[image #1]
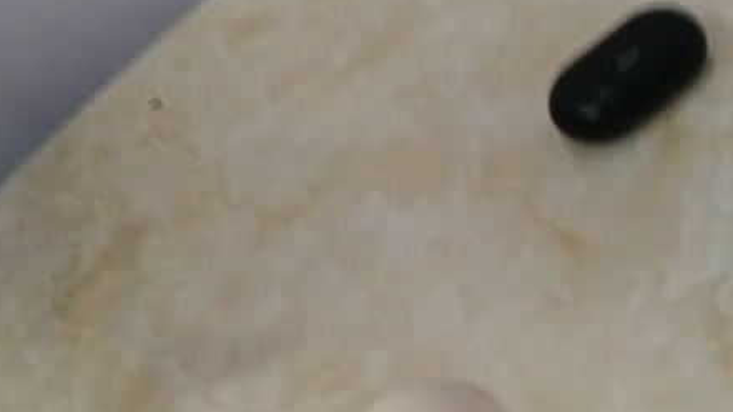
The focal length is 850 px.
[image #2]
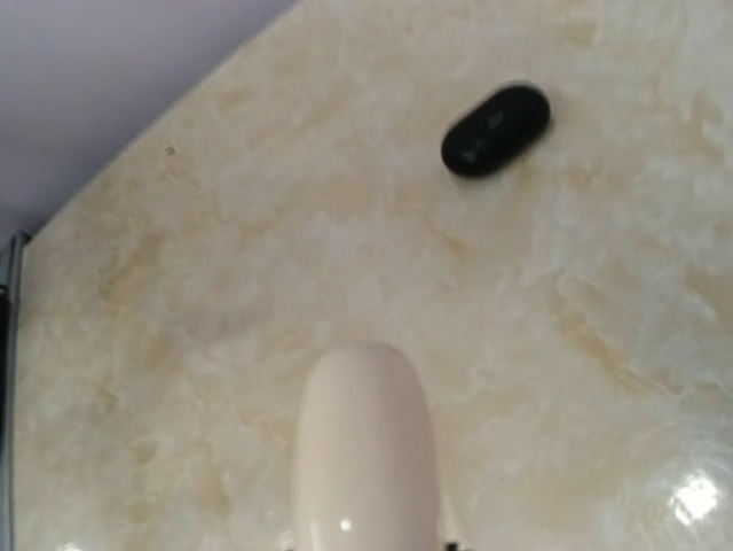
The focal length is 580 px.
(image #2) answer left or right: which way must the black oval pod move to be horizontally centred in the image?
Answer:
Left
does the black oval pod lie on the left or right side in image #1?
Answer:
Right
